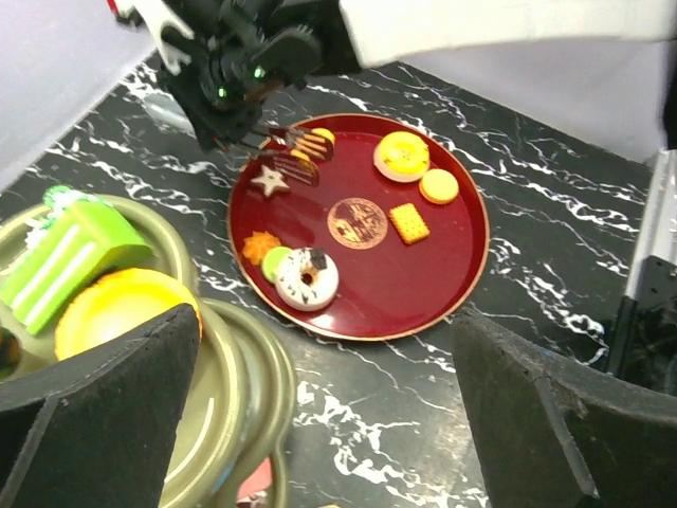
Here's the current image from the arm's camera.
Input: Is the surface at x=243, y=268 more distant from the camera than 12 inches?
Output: yes
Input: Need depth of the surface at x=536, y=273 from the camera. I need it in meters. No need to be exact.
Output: approximately 0.55 meters
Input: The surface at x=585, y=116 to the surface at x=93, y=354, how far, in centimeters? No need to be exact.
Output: approximately 72 centimeters
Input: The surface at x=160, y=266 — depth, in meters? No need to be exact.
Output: approximately 0.24 meters
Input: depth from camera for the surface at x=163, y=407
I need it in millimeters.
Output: approximately 117 millimeters
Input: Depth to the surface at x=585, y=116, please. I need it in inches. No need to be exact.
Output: approximately 26 inches
